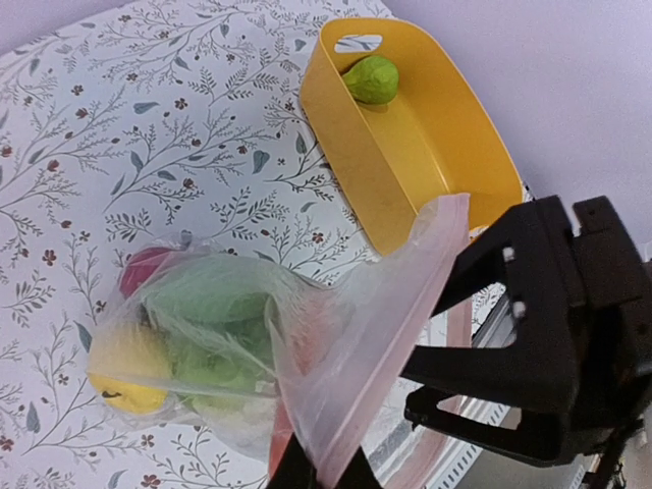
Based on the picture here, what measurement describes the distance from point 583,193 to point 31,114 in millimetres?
951

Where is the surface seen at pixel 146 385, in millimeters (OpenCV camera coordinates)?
(-138, 114, 231)

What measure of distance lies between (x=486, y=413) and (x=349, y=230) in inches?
13.17

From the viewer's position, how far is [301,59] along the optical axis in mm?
471

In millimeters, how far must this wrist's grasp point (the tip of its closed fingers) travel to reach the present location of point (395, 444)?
345

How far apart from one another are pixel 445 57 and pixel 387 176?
237 millimetres

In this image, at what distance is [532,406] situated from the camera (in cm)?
7.2

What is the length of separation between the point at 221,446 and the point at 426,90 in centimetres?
52.5

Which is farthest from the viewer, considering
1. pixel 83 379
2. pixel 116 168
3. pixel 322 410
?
pixel 116 168

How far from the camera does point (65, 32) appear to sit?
1.110 feet

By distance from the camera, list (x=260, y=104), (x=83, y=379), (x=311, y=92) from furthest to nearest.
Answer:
(x=260, y=104) > (x=311, y=92) > (x=83, y=379)

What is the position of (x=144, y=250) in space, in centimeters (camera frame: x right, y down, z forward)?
(-18.2, 1.0, 32.3)

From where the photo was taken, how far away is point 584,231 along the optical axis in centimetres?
8.7

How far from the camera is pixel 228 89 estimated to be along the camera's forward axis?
1.350 feet

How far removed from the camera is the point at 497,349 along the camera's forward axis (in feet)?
0.26

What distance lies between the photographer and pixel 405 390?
1.280ft

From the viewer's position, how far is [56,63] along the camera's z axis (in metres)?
0.33

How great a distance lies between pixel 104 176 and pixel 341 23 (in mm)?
332

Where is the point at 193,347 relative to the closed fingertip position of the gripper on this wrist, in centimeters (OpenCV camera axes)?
(-9.8, 3.0, 14.8)

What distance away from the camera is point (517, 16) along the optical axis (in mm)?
480

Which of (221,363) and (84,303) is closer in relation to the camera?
(221,363)

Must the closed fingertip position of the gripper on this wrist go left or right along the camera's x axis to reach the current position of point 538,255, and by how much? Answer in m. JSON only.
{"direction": "right", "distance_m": 0.061}

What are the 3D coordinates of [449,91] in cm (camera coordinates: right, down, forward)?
(18.0, -21.1, 43.9)

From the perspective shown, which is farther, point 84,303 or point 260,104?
point 260,104

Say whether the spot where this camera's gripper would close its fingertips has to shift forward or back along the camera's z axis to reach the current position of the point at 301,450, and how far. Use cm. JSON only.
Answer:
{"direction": "back", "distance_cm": 2.6}

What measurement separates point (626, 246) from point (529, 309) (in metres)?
0.04

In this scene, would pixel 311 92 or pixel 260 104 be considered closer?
pixel 311 92
